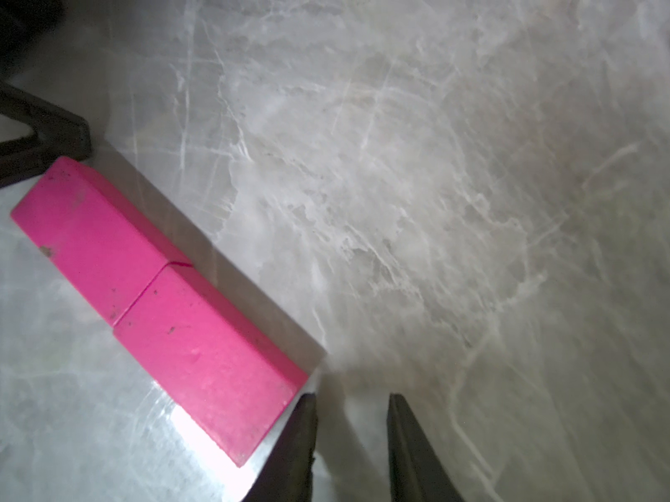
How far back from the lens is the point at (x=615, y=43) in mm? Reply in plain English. Relative to the camera, the point at (x=615, y=43) sits at a depth of 108 mm.
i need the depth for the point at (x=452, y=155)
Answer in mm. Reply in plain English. The point at (x=452, y=155) sits 109 mm from the camera.
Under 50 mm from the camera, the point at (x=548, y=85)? No
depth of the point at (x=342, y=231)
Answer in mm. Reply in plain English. The point at (x=342, y=231) is at a depth of 110 mm.
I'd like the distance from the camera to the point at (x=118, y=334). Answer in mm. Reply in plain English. In this image, the depth of the point at (x=118, y=334) is roughly 99 mm.
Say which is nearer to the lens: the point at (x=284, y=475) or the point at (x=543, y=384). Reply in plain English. Of the point at (x=284, y=475) and the point at (x=543, y=384), the lower depth value goes to the point at (x=284, y=475).
